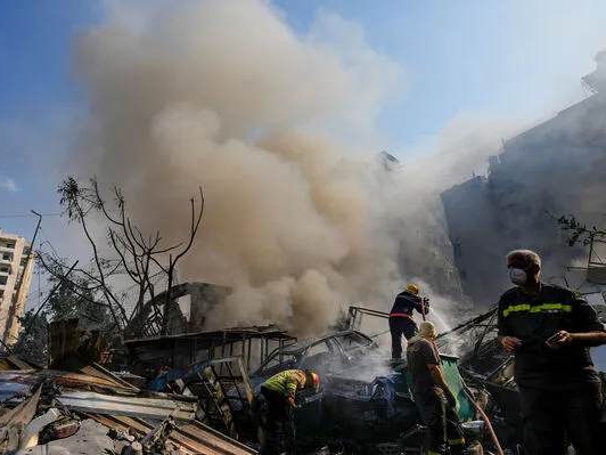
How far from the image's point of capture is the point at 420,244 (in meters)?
20.0

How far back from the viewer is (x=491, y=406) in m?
5.65

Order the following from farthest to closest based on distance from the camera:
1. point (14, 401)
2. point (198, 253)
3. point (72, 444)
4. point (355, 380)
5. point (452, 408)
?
point (198, 253) → point (355, 380) → point (452, 408) → point (14, 401) → point (72, 444)

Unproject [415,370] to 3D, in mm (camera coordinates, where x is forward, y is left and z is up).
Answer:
(4330, -1126, -1449)

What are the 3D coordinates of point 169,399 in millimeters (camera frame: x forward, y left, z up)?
(4414, 1473, -1889)

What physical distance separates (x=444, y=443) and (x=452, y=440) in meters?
0.10

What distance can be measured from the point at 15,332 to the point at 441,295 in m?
52.1

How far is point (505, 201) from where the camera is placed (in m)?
23.4

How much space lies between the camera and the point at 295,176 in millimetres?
13842

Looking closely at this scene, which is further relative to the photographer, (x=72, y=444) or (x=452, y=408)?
(x=452, y=408)

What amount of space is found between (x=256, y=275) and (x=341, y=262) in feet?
10.2

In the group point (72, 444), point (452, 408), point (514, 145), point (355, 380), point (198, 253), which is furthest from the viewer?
point (514, 145)

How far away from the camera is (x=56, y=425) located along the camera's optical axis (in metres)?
2.88

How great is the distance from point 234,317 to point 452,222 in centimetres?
1748

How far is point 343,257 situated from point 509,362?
817cm

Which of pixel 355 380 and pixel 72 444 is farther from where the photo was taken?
pixel 355 380

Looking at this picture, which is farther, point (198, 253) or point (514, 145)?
point (514, 145)

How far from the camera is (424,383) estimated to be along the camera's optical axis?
4206mm

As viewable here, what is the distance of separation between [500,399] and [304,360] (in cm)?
284

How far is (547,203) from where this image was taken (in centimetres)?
2132

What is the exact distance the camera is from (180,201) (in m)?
13.4

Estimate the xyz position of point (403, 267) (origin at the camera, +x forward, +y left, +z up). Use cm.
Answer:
(1851, -433, -174)

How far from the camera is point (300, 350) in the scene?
7.23 metres
